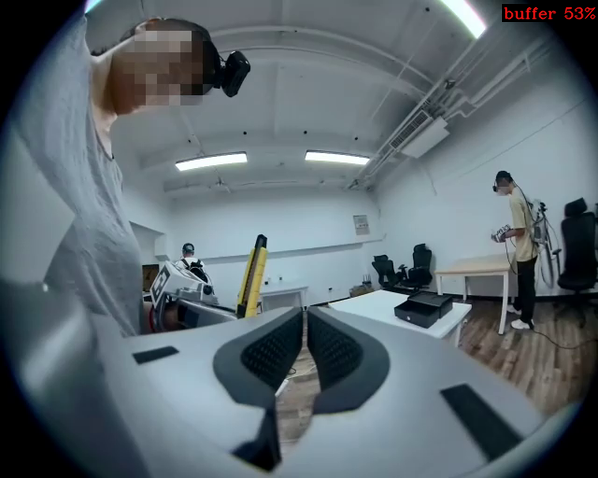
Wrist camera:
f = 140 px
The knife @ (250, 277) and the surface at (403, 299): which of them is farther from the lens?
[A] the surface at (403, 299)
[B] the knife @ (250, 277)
[A]
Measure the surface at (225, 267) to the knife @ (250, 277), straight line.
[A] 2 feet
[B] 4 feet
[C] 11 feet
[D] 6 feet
[C]
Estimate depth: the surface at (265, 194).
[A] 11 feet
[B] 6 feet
[A]
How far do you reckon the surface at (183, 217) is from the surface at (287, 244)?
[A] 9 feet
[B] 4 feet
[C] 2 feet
[A]
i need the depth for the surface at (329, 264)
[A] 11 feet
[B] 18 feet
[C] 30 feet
[A]
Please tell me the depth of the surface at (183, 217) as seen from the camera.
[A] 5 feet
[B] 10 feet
[B]
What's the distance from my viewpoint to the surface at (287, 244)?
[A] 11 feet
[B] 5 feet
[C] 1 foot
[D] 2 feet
[A]
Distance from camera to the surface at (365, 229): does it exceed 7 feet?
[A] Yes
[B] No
[A]
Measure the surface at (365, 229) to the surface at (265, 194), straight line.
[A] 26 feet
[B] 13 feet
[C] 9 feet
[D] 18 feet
[C]
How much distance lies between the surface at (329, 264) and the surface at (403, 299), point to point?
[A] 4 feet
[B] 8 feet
[B]
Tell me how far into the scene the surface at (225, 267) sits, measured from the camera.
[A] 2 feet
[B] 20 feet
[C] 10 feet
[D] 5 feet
[C]
